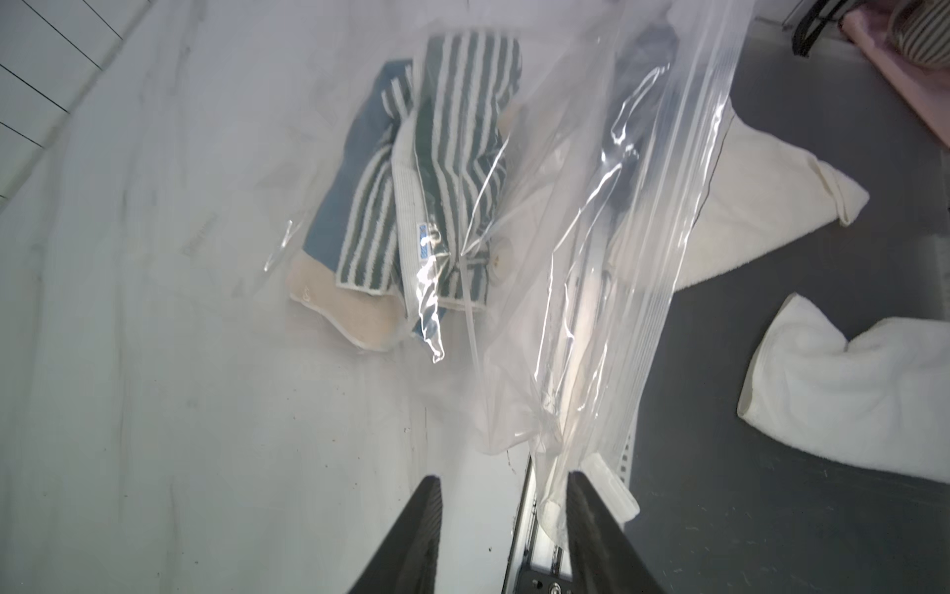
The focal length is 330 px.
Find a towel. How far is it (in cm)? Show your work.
Position in the image: (852, 401)
Opposite edges: (840, 461), (864, 332)
Size in pixels = √((864 - 840)² + (461 - 332)²) = 131 px
True size ≈ 14.3 cm
Depth = focal length · true size / size in pixels = 330 · 14.3 / 131 = 36.0 cm
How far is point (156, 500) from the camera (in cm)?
32.8
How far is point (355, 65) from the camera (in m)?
0.473
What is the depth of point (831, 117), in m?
0.495
